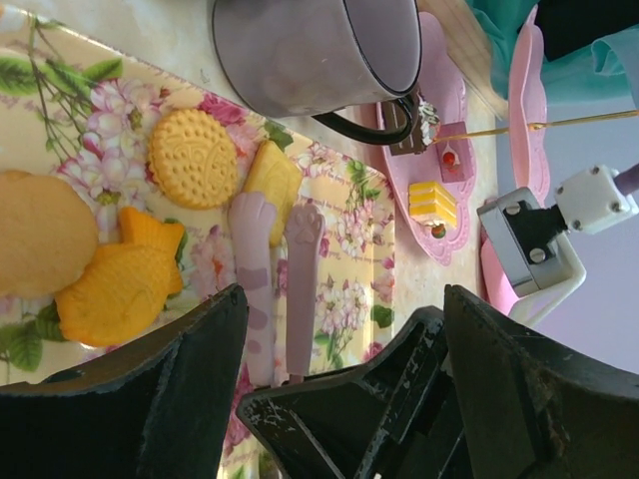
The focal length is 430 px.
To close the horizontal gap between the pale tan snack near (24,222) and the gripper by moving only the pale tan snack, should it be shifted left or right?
right
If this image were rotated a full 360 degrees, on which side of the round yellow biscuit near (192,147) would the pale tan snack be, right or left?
left
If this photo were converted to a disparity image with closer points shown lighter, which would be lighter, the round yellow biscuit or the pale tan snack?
the pale tan snack
